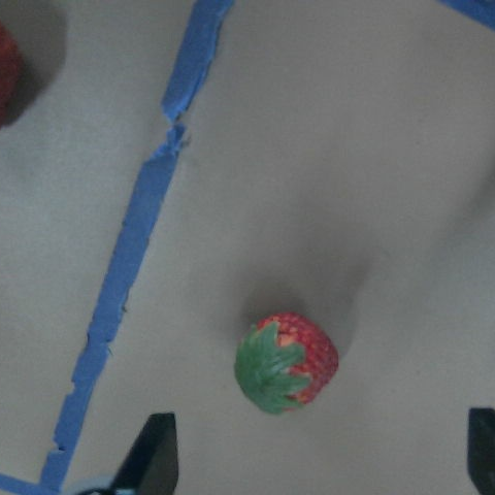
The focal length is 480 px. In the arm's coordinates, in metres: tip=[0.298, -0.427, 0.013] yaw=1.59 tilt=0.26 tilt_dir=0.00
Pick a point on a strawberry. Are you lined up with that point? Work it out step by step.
Strawberry: at (287, 358)
Going straight down, the gripper lands at: (316, 382)
Offset right in the image ≈ -0.010 m
Offset up in the image ≈ 0.029 m
Image right, in the arm's axes = (cos(yaw), sin(yaw)) = (cos(1.59), sin(1.59)) = (-0.019, 1.000)
Image up, in the arm's axes = (-sin(yaw), cos(yaw)) = (-1.000, -0.019)
Move = offset right × image right + offset up × image up = -0.010 × (-0.019, 1.000) + 0.029 × (-1.000, -0.019) = (-0.029, -0.011) m
Goal = tip + move = (0.298, -0.427) + (-0.029, -0.011) = (0.269, -0.438) m
Distance to move = √((-0.029)² + (-0.011)²) = 0.031 m
Lined up (within 0.02 m)? 0.031 ≥ 0.02, so no
